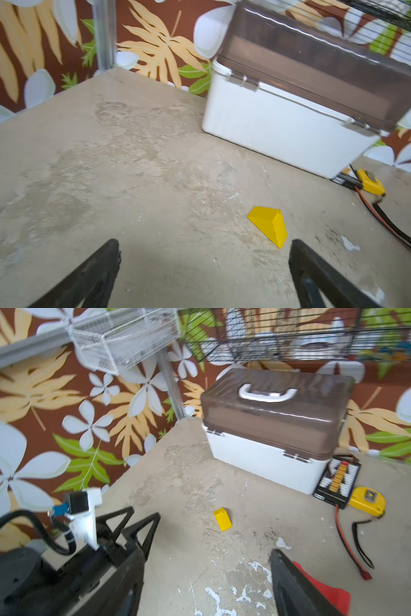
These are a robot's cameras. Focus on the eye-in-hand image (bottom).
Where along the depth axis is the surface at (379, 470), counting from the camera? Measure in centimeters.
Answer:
Looks like 44 centimeters.
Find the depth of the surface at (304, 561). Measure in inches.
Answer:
14 inches from the camera.
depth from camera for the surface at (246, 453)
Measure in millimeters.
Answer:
It's about 467 millimeters away.
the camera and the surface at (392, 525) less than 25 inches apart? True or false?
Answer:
True
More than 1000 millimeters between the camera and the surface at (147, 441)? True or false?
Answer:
False
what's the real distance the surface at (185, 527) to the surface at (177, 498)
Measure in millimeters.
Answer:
The distance is about 93 millimeters.
